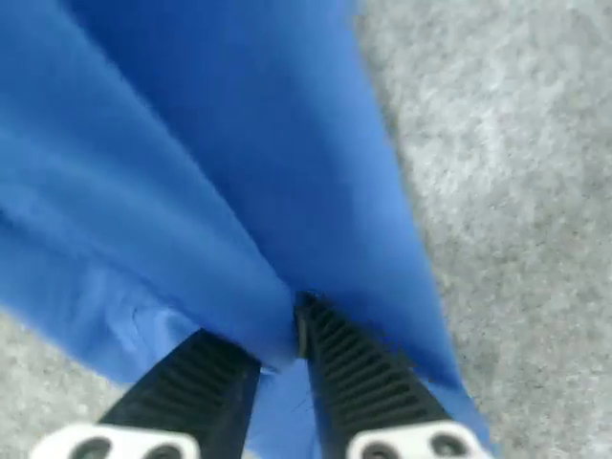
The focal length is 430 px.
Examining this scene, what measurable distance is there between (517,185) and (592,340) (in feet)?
0.25

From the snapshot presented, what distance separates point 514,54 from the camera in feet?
0.42

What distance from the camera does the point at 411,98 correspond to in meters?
0.13

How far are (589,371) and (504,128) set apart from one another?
0.11 meters

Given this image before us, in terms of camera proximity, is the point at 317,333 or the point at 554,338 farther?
the point at 554,338

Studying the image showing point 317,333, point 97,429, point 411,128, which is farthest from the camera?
point 411,128

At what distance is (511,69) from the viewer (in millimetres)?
129

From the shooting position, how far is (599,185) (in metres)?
0.14

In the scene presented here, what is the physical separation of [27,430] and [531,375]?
0.21 meters

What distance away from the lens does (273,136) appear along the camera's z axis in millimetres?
126

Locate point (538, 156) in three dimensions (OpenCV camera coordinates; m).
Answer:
(0.072, -0.024, 0.140)

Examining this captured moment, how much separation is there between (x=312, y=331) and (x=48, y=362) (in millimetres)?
120

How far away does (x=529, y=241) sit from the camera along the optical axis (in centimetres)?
15.2

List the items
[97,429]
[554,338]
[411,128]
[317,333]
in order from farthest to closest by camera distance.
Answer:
1. [554,338]
2. [411,128]
3. [317,333]
4. [97,429]

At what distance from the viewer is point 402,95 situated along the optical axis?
13.1 cm

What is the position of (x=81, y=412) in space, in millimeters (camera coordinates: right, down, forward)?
(-97, 76, 180)

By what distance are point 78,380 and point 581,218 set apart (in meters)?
0.20

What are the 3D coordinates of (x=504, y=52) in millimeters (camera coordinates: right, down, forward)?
(55, -52, 127)

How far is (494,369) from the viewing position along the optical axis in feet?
0.57

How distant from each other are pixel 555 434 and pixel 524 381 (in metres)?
0.04

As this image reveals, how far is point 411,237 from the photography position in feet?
0.46

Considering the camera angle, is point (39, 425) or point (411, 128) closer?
point (411, 128)

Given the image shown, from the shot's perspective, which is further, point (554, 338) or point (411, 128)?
point (554, 338)
